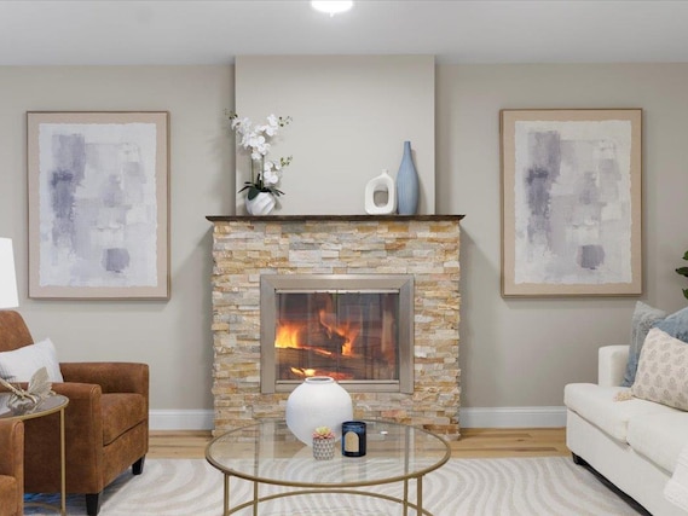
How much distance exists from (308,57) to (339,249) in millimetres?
1317

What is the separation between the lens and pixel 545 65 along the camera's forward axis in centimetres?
519

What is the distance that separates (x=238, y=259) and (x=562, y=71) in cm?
260

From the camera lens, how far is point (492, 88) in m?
5.20

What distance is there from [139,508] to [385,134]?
2.79 m

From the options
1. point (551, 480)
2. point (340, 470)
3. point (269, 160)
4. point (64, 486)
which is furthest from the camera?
point (269, 160)

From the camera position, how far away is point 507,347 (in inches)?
204

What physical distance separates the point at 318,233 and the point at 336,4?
149 cm

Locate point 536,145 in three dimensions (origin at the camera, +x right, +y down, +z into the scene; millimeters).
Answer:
(1332, -779, 5150)

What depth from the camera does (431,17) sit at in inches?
166

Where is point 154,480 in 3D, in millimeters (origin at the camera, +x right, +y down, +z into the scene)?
(-999, 1171, 3906)

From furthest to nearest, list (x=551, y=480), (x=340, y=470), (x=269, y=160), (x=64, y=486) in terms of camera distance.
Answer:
(x=269, y=160)
(x=551, y=480)
(x=64, y=486)
(x=340, y=470)

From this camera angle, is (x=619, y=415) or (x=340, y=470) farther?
(x=619, y=415)

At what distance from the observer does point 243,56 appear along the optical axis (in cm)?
493

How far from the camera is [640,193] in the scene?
512cm

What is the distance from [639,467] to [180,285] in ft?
10.3

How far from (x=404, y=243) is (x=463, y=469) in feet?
4.71

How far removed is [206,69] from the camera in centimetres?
515

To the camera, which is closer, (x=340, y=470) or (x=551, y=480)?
(x=340, y=470)

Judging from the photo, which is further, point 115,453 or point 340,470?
point 115,453

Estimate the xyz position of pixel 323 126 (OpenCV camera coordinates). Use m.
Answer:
(-0.14, -0.88, 4.96)

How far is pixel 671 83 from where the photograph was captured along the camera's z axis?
5197 millimetres

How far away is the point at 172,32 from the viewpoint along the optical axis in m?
4.43
